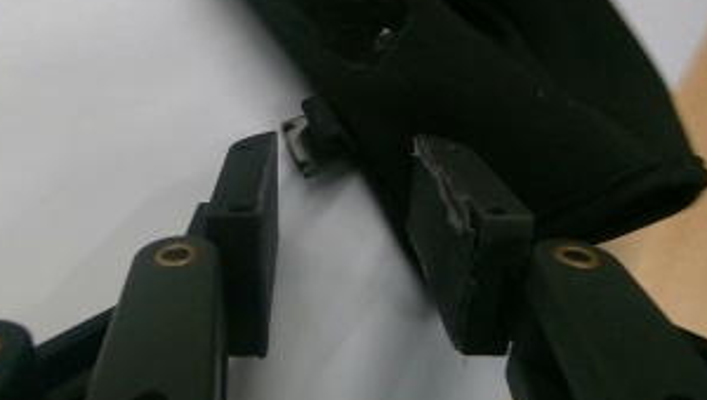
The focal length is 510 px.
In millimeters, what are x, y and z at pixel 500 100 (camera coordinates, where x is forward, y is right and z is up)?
(122, 34, 24)

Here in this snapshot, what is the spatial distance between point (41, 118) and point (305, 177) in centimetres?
6.8

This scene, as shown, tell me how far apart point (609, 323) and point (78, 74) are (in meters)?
0.130

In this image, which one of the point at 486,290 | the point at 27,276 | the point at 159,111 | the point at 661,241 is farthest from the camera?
the point at 661,241

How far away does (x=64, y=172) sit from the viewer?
11.5cm

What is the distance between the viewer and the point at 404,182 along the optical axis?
0.117 metres

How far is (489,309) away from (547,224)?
35mm

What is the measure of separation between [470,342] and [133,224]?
7.8 centimetres

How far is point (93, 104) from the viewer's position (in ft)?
0.409

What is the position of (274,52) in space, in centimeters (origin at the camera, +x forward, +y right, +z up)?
(14.2, -2.3, 4.2)

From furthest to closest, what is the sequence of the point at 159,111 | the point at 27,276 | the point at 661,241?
the point at 661,241 → the point at 159,111 → the point at 27,276

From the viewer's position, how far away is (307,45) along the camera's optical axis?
5.15 inches

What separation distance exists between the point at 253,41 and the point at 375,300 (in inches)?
3.11

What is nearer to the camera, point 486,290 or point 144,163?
point 486,290

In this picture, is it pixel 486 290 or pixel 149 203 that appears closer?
pixel 486 290

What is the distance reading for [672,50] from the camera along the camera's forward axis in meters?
0.187

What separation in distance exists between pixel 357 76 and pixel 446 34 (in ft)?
0.085

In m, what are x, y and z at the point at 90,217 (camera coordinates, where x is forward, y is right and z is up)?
(0.113, -0.061, -0.004)

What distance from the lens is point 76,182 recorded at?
115 mm

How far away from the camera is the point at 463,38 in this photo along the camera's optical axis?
13.1 cm

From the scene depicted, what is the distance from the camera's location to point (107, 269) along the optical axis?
0.109 meters

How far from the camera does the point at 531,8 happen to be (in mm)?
156

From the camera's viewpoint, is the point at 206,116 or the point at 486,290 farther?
the point at 206,116
